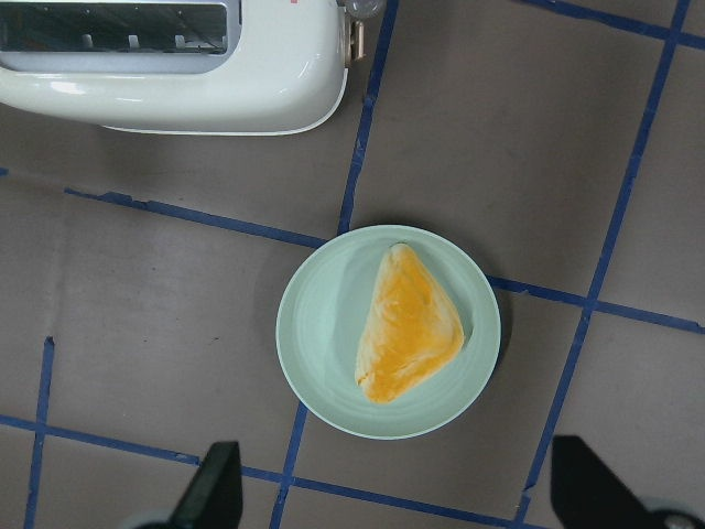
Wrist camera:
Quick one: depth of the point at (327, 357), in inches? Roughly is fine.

18 in.

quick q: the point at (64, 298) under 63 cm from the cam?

Yes.

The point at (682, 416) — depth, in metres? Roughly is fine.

0.48 m.

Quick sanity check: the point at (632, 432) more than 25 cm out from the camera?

Yes.

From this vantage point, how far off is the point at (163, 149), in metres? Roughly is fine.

0.44 m.

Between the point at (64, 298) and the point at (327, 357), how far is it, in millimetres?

246 mm.

